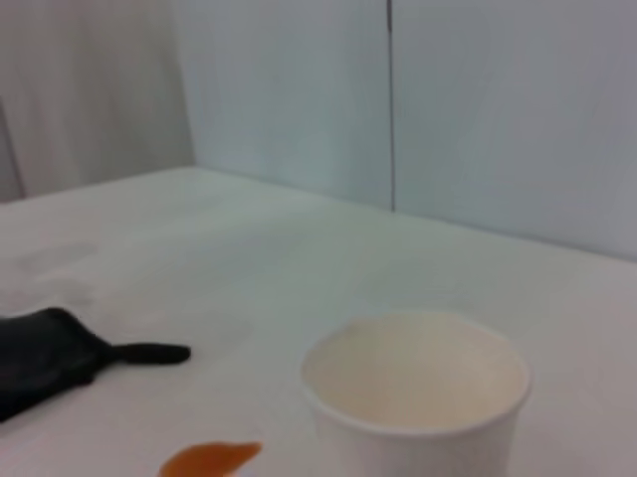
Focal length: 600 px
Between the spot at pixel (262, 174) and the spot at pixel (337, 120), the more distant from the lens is the spot at pixel (262, 174).
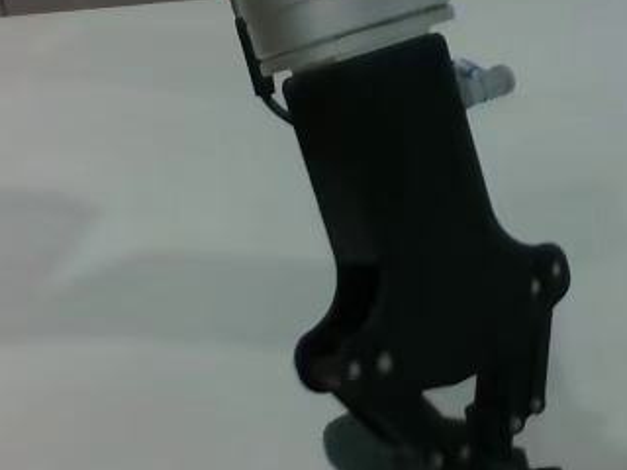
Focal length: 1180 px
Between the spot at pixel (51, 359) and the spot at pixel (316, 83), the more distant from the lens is the spot at pixel (51, 359).
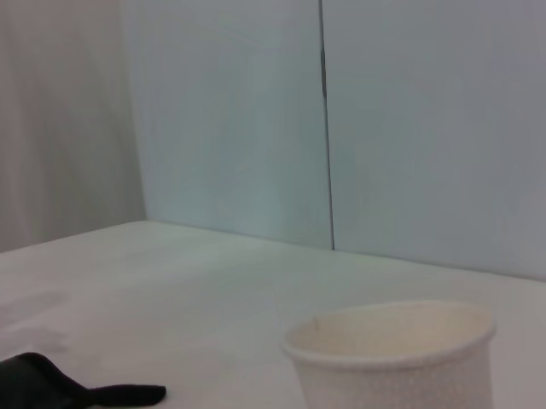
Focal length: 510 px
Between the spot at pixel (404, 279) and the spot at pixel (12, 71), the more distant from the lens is the spot at pixel (12, 71).
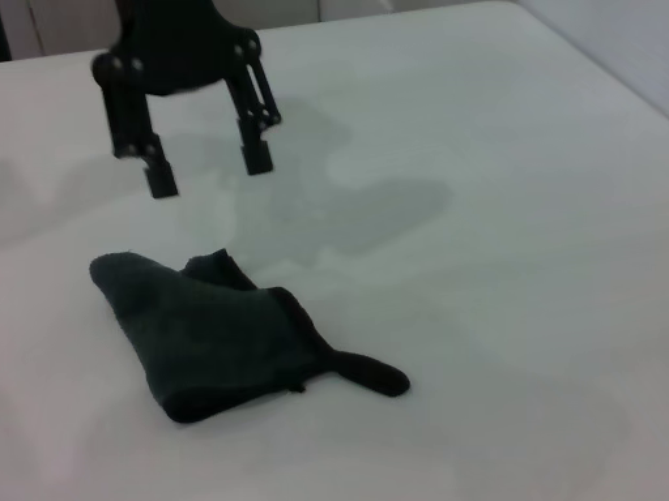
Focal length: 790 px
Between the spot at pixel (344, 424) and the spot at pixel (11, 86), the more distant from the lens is the spot at pixel (11, 86).
